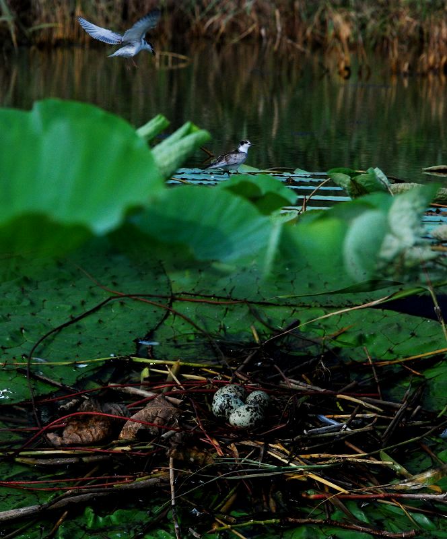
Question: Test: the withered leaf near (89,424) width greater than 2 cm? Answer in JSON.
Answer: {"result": true}

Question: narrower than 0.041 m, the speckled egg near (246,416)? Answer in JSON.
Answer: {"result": true}

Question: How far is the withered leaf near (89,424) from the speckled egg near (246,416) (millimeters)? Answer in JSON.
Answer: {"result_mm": 160}

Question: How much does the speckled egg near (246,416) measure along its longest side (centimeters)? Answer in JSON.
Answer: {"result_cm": 3.6}

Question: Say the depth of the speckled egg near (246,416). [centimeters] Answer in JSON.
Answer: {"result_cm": 117.9}

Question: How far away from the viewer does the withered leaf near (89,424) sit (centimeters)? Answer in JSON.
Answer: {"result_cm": 117.7}

